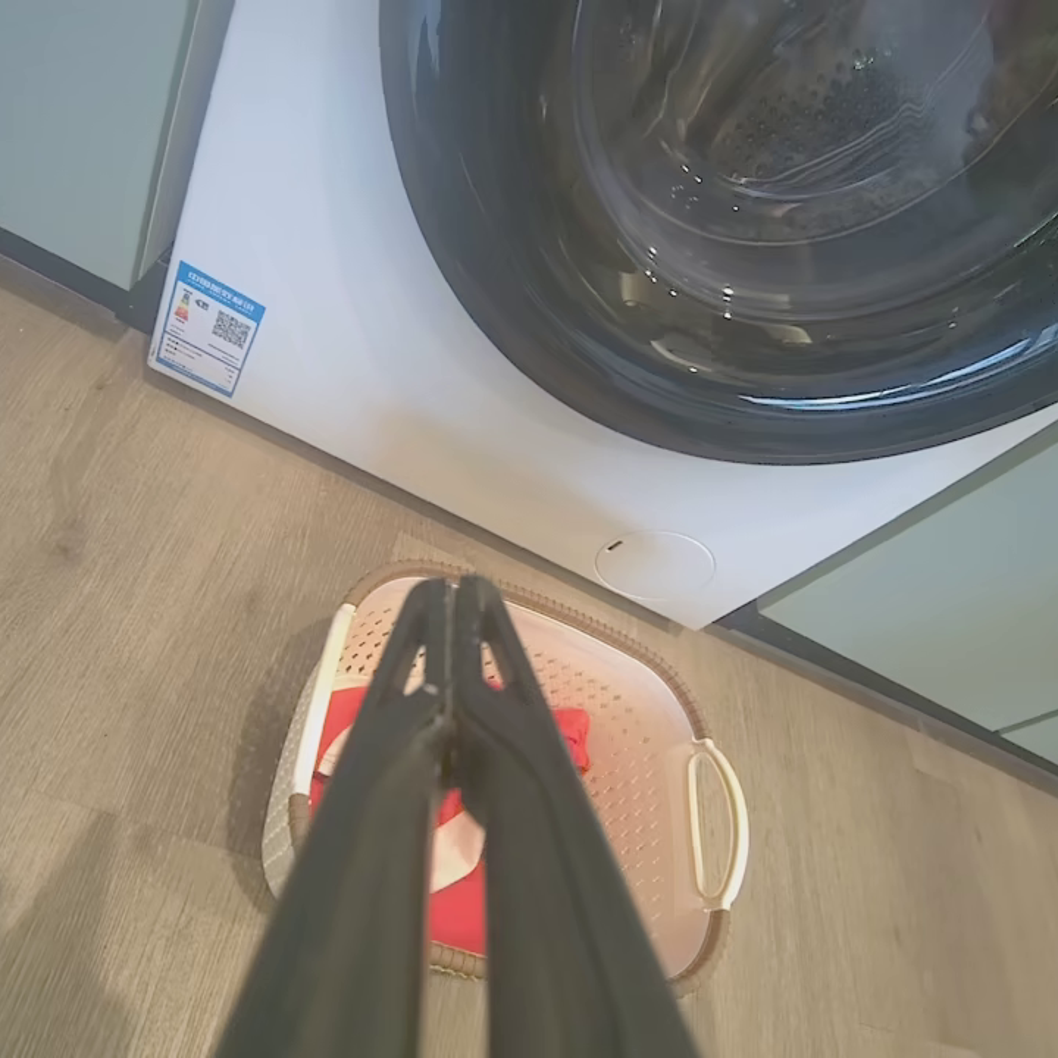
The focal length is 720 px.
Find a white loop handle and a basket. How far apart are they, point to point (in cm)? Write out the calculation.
White loop handle: at (707, 751), depth ≈ 51.4 cm
Basket: at (603, 678), depth ≈ 55.8 cm
Offset in the image plane ≈ 7.9 cm
Depth offset = 55.8 - 51.4 = 4.4 cm
Total distance = sqrt(offset in the image plane^2 + depth offset^2) = sqrt(7.9^2 + 4.4^2) = 9.0 cm
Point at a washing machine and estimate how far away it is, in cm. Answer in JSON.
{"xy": [656, 266], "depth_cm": 46.2}
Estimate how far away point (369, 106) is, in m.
0.419
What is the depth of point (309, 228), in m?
0.487
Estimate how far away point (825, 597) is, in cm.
72.3
